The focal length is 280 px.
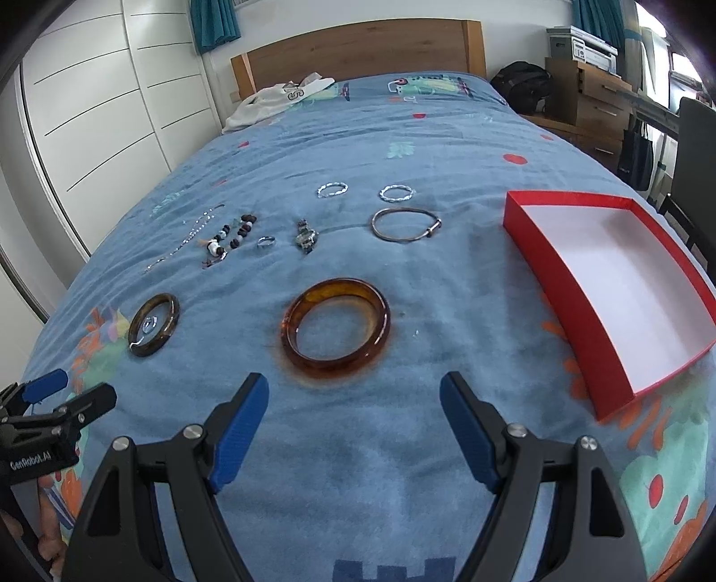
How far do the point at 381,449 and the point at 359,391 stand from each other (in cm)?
3.7

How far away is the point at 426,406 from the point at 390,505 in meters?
0.059

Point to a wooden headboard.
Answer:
(358, 49)

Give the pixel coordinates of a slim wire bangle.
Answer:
(405, 224)

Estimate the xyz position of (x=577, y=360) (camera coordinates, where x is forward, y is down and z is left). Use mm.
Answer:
(131, 38, -145)

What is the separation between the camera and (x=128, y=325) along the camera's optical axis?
24.4 cm

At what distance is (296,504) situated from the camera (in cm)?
11.7

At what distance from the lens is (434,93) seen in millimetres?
905

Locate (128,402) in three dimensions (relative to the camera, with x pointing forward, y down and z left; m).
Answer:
(0.174, 0.091, 0.204)

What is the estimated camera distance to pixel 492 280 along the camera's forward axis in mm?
189

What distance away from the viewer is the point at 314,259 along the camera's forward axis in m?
0.245

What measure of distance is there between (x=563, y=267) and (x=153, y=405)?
327 mm

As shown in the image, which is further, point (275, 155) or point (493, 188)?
point (275, 155)

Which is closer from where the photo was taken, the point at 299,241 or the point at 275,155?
the point at 299,241

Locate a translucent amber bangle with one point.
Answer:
(336, 329)

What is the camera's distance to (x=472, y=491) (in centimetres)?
10.7

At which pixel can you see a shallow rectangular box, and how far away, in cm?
[559,286], 15.3 cm

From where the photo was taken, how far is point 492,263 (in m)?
0.201

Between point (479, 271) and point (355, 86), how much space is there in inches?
52.09

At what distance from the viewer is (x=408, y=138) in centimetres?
46.8

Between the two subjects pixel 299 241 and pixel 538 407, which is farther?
pixel 299 241
